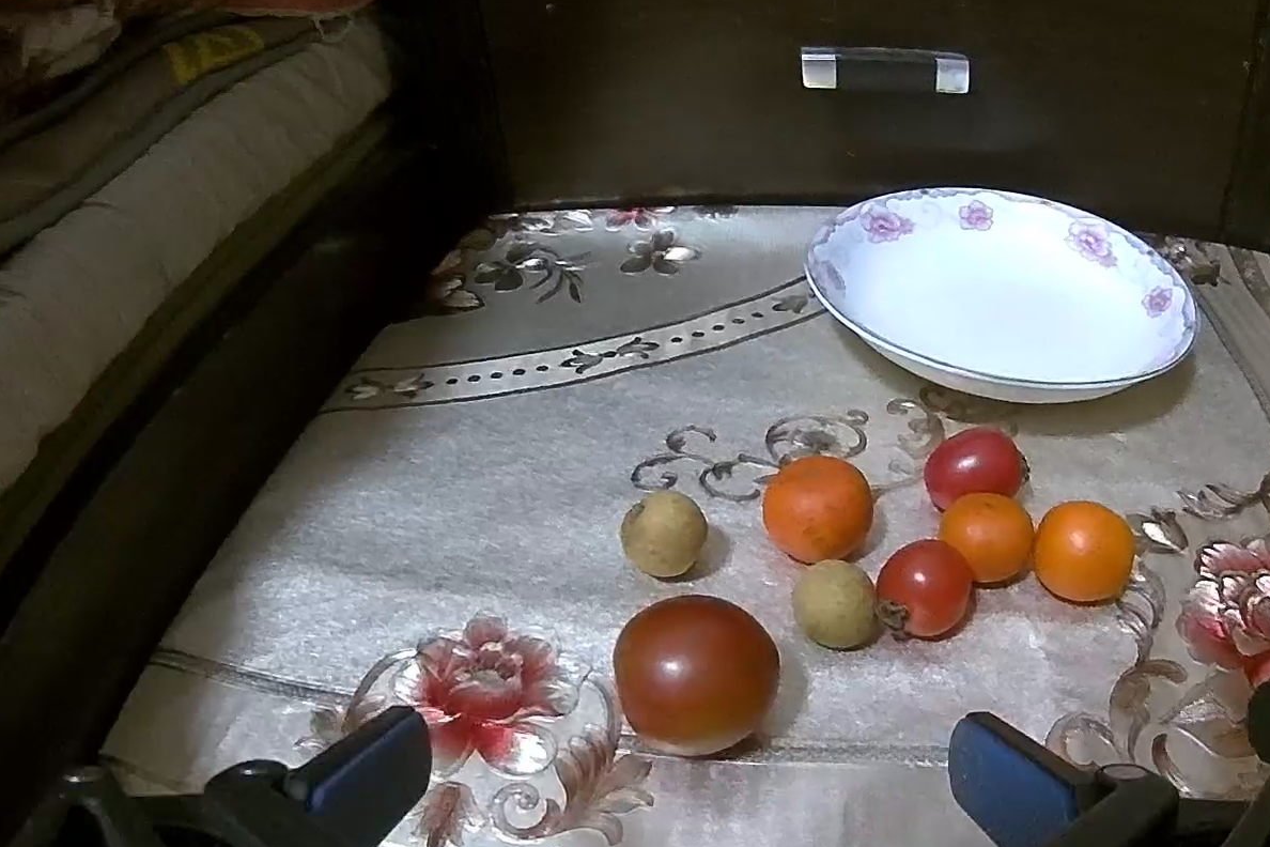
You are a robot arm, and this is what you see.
### Does nudging the red fruit @ (x=924, y=588) on its left side, as the camera sees it, move it farther or closer, relative to the dark brown-red round fruit @ (x=692, y=665)?
A) closer
B) farther
B)

### If I flick the red fruit @ (x=924, y=588) sideways toward whichever left-or-right border of the image is closest, does it go left or right?
A) left
B) right
B)

### Plotting raw top-origin pixel (x, y) centers on a standard y-up chart, which point sits nearer the chart's top, the small orange @ (x=817, y=510) or the dark brown-red round fruit @ (x=692, y=665)?
A) the small orange
B) the dark brown-red round fruit
B)

### If fog creeps into the image from the top edge, which of the small orange @ (x=817, y=510) or the dark brown-red round fruit @ (x=692, y=665) is swallowed first?
A) the small orange
B) the dark brown-red round fruit
A)

